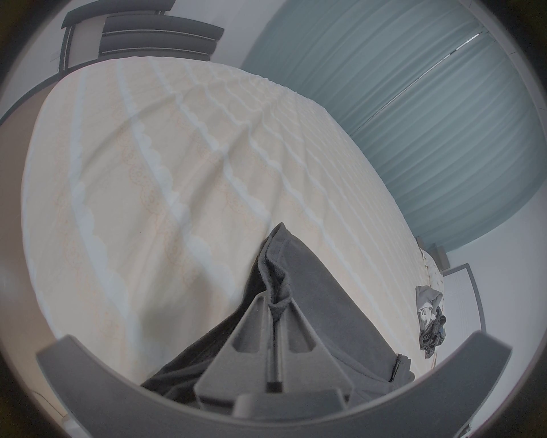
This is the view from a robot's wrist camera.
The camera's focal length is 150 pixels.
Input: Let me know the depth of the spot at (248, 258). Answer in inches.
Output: 5.1 inches.
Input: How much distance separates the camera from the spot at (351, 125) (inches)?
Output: 45.9 inches.
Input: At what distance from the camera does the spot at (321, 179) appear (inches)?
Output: 11.2 inches.
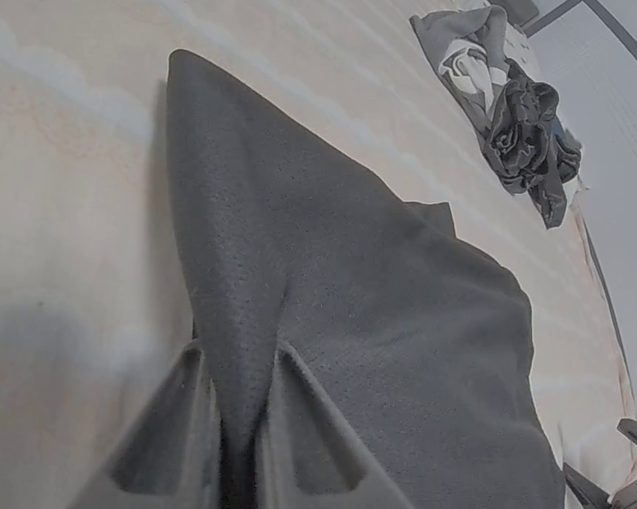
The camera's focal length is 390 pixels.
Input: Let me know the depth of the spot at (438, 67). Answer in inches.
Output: 18.6 inches.
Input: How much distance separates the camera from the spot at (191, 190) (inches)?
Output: 4.3 inches.
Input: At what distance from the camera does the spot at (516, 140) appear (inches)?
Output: 18.8 inches.
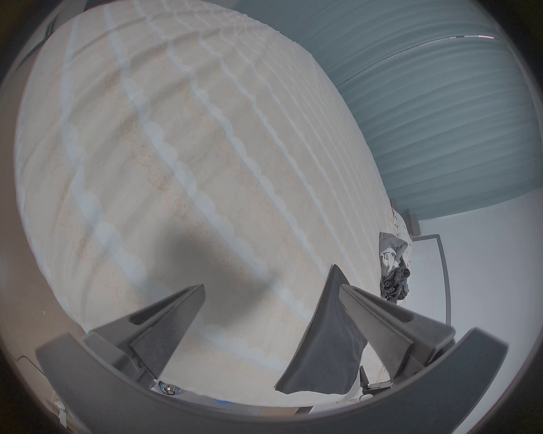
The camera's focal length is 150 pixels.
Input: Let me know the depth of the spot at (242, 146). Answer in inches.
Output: 6.4 inches.
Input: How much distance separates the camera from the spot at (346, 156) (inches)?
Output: 16.9 inches.
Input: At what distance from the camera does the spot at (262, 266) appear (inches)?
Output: 5.9 inches.
